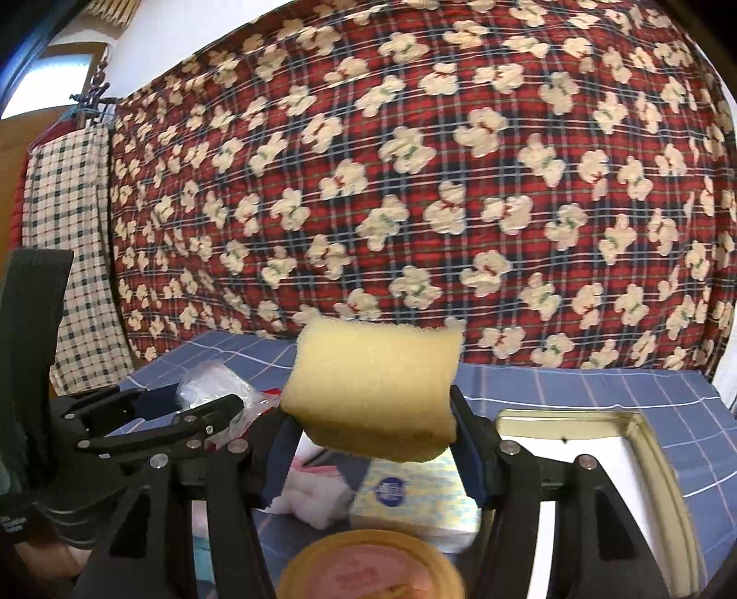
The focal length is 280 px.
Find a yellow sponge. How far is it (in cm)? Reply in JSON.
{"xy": [373, 387], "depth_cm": 9.1}
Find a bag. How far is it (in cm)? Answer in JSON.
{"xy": [212, 387], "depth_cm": 16.0}
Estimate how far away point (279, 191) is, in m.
0.42
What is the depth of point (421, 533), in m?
0.15
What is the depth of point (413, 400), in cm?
8.8
